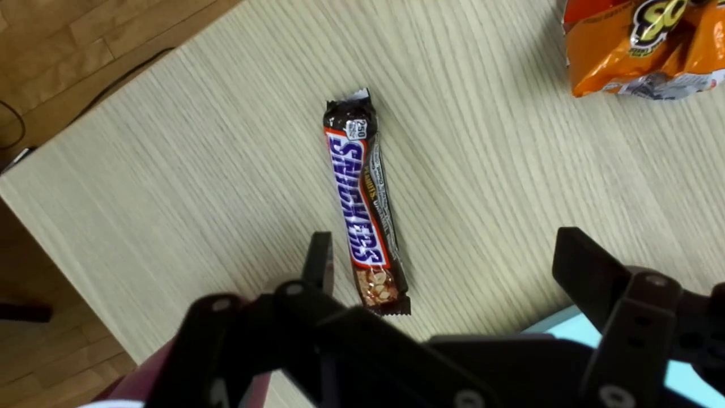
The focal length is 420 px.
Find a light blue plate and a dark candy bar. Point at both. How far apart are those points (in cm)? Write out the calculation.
Light blue plate: at (567, 324), depth ≈ 26.6 cm
Dark candy bar: at (348, 120), depth ≈ 22.4 cm
Gap across the image ≈ 18.5 cm
Depth gap = 26.6 - 22.4 = 4.2 cm
Straight-line distance = √(gap across the image² + depth gap²) = √(18.5² + 4.2²) = 19.0 cm
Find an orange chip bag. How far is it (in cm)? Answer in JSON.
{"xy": [645, 44], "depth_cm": 17.4}
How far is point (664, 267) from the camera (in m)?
0.264
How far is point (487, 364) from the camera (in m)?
0.090
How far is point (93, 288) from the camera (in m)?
0.285
